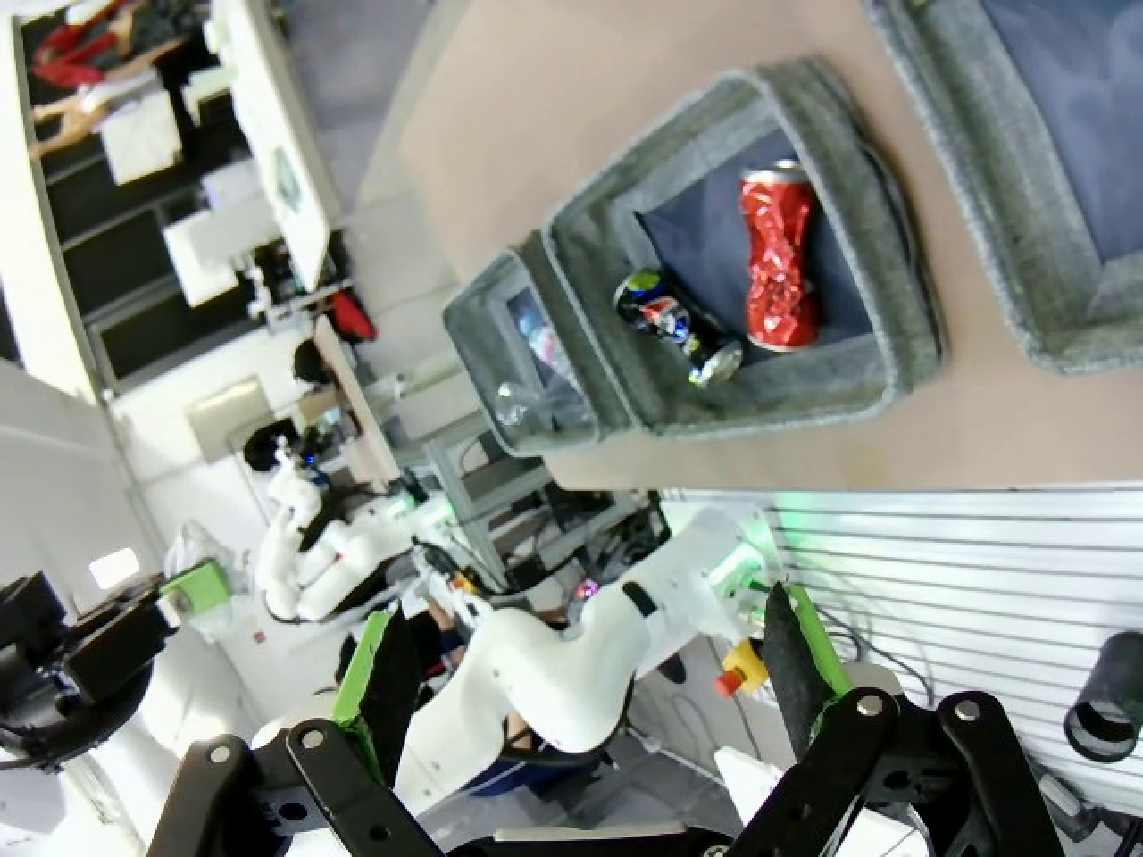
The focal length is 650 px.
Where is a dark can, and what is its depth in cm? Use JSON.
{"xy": [652, 304], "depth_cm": 53.6}
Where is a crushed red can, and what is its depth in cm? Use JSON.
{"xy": [783, 320], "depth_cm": 42.5}
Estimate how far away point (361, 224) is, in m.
4.225
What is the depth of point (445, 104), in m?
0.755
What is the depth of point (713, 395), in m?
0.583
